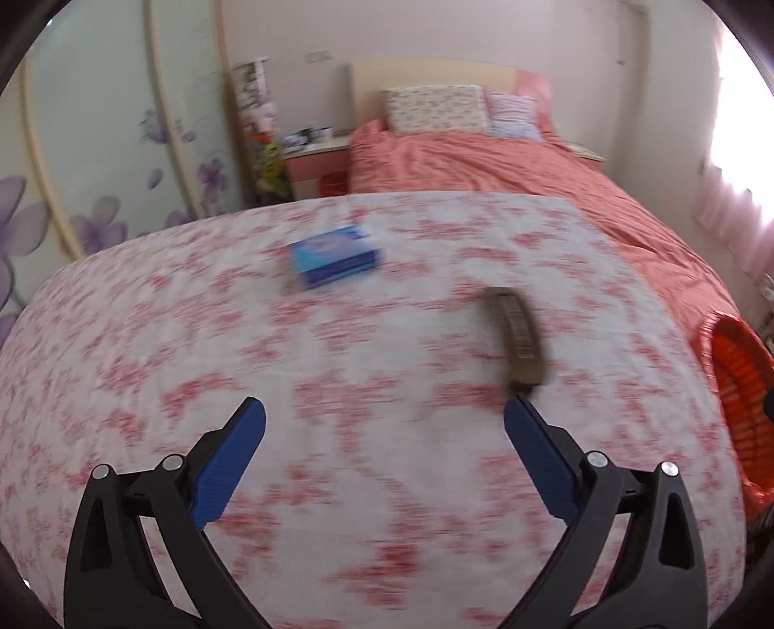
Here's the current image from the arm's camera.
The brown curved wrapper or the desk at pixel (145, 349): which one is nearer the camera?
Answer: That's the brown curved wrapper.
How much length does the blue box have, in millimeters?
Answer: 73 millimeters, roughly.
